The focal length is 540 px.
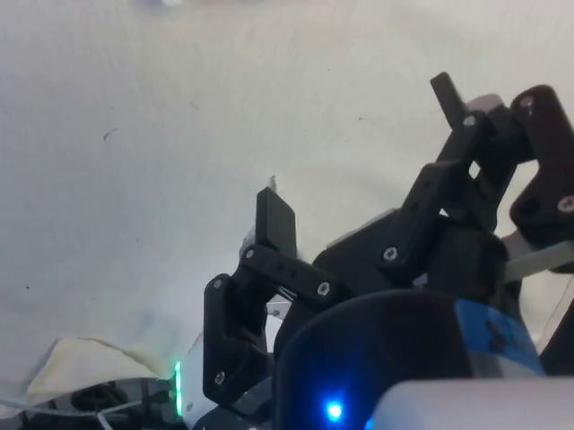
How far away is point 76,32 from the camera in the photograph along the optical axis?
1.374ft

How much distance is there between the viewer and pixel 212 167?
51.6cm

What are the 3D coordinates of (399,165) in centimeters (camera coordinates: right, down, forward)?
(11.1, -6.0, 54.8)

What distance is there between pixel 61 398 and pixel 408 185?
1.660 ft

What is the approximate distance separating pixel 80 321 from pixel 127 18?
14.01 inches

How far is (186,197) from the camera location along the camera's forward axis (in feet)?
1.750

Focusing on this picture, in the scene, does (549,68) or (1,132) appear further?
(549,68)

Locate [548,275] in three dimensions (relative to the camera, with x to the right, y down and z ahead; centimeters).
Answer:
(33.0, 6.5, 69.9)

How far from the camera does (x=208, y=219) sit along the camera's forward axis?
1.820ft

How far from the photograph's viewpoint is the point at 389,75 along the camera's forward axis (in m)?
0.483

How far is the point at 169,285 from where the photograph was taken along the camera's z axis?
60.5 cm

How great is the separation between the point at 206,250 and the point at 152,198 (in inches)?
3.44

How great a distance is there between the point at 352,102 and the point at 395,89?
40 millimetres

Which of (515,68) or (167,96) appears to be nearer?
(167,96)

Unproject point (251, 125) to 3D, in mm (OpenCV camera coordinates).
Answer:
(-34, -90, 494)

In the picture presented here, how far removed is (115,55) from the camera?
434 mm

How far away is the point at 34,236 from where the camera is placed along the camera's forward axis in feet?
1.760

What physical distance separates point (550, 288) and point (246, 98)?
489 mm

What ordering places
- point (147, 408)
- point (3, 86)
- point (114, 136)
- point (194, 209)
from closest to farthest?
point (3, 86) < point (114, 136) < point (194, 209) < point (147, 408)

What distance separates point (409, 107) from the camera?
0.507 meters

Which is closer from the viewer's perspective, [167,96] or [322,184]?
[167,96]

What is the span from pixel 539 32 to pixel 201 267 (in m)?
0.397

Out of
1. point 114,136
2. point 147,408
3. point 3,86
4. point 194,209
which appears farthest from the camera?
point 147,408
